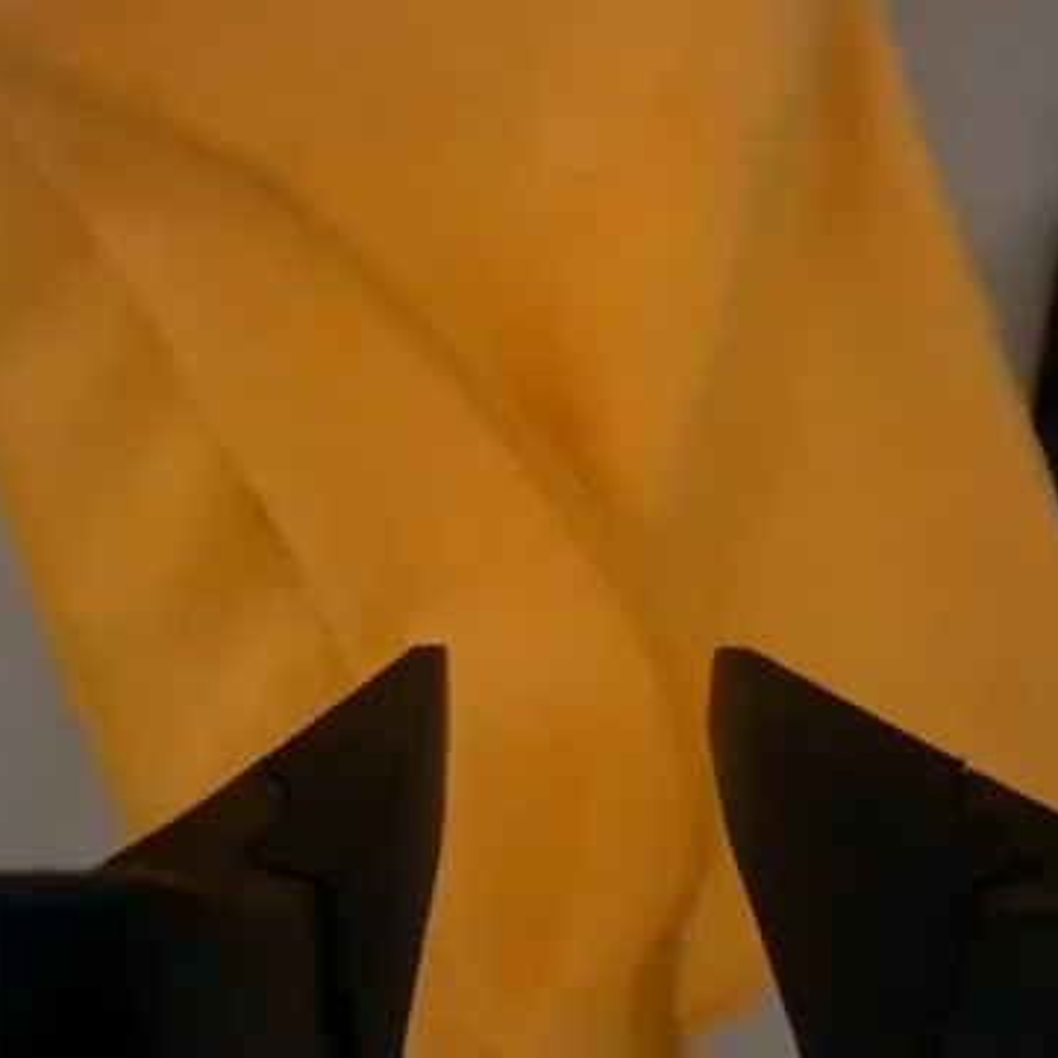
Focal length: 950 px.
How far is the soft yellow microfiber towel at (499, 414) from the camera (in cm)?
16.8
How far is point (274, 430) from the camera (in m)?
0.155
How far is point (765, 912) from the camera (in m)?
0.090
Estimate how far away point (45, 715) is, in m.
0.160
